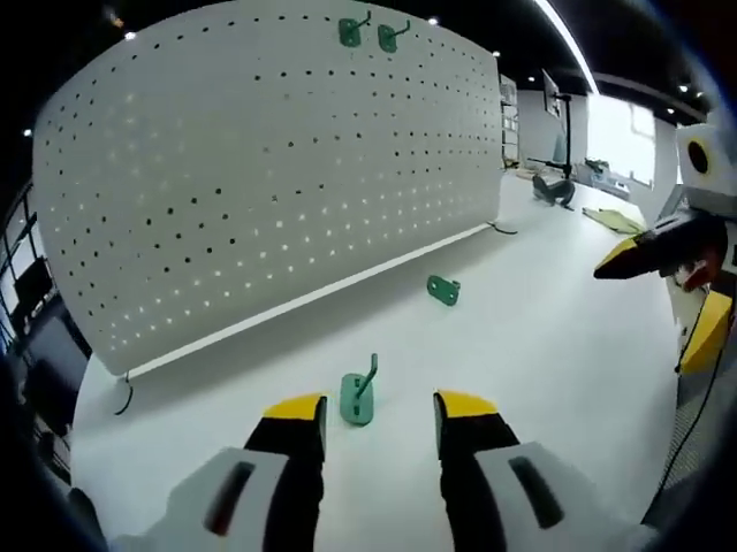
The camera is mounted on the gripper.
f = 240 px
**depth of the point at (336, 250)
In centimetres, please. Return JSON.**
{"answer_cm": 28.1}

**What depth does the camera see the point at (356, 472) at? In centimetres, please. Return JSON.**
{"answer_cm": 12.2}

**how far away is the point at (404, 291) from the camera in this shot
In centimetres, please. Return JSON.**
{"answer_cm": 28.9}

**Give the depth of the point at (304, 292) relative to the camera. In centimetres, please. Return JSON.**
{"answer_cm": 27.8}

